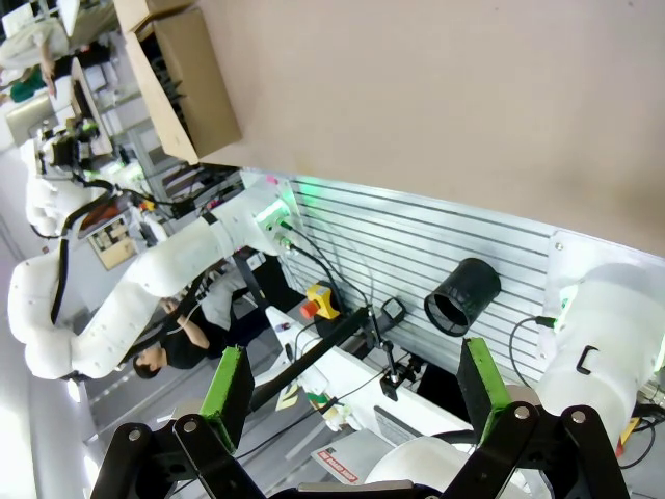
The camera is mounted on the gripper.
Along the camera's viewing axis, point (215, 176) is 2510 millimeters out.
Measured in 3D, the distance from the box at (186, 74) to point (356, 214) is 410 millimeters.
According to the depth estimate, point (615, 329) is 308 millimeters from the camera.
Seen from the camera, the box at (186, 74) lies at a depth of 498 millimeters.
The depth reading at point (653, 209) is 201 millimeters.
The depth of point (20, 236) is 3932 millimeters.
